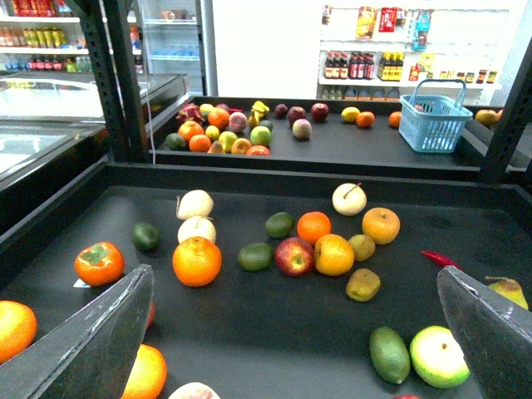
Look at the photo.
Query: how far away is the cream pear from the camera in this shot
Report lengths in inches.
Result: Its depth is about 34.4 inches.
Query: Width across the lime, please. Report lengths in inches.
Result: Close to 2.3 inches.
Query: narrower than 1.5 inches, the red apple? Return a boolean.
Result: false
Query: Looking at the picture, what's the actual width of the cream pear (inches)?
Result: Close to 3.6 inches.
Query: Which is closer to where the photo was taken from, the lime or the small blue basket?
Result: The lime is nearer.
Query: Length of the straight line joining the small blue basket seen at (x=435, y=120) and the cream pear seen at (x=349, y=198) (inches)?
Result: Estimated: 26.9 inches.
